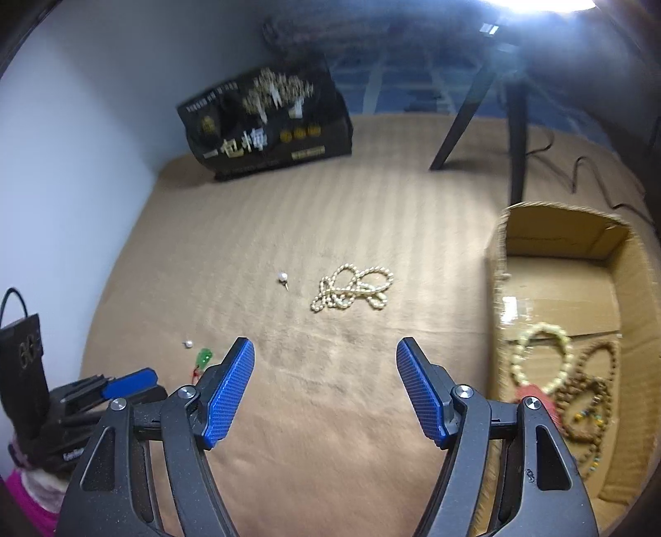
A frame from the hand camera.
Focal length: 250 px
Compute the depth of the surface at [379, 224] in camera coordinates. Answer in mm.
Estimated at 250 millimeters.
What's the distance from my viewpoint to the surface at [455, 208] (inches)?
Estimated at 9.2 inches.
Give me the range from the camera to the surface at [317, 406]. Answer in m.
Somewhere near 0.186 meters.
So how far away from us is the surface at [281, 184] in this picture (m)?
Estimated at 0.328 meters.
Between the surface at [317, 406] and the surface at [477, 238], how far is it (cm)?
Looks like 20.7 centimeters.
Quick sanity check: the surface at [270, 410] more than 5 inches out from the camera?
yes
